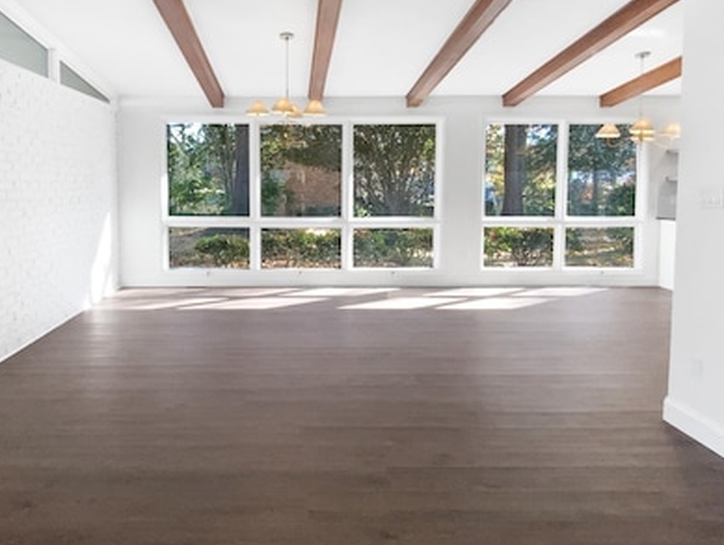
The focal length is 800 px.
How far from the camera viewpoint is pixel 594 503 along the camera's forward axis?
3.16 m

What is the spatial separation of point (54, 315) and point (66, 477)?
4385 millimetres

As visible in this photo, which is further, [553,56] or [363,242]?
[363,242]

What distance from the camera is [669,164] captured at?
37.3 feet

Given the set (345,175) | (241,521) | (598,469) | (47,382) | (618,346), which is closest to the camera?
(241,521)

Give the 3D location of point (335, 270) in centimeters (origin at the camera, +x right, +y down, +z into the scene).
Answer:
(-39, -2, 1139)

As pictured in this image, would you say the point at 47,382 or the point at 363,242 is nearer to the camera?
the point at 47,382

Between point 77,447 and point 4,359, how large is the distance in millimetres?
2397

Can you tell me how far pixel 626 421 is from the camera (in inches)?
173

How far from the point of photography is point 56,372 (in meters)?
5.35

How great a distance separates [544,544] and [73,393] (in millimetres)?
3166

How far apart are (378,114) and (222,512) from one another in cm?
884

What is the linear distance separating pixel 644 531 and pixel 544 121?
9.22 metres

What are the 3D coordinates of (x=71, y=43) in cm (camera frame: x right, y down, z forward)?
(-282, -222, 769)

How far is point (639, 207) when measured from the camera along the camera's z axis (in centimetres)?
1179

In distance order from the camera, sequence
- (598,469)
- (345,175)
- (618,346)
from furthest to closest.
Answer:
(345,175) > (618,346) > (598,469)

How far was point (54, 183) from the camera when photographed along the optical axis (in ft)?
24.1

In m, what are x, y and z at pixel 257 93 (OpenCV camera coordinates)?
(-1.42, -2.39, 10.85)

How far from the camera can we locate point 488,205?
1148cm

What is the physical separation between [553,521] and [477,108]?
8.92 m

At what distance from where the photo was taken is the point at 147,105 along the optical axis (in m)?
10.8

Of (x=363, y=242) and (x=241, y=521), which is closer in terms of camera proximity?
(x=241, y=521)

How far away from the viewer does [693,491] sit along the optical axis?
333 centimetres
